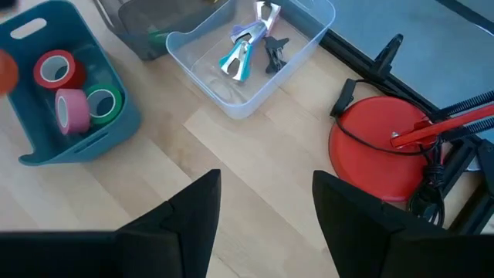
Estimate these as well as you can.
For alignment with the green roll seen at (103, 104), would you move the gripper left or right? left
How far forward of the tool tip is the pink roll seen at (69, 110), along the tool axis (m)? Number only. 0.219
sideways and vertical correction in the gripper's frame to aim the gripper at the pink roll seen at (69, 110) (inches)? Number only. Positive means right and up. -9.4, -0.9
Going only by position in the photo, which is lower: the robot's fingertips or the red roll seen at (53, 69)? the robot's fingertips
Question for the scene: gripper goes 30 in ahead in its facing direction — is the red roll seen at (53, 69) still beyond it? no
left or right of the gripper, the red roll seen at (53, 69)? left
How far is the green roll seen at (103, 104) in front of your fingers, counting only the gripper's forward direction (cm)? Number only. 27.6
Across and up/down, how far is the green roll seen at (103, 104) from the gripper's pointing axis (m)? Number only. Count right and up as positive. -0.227, -0.030
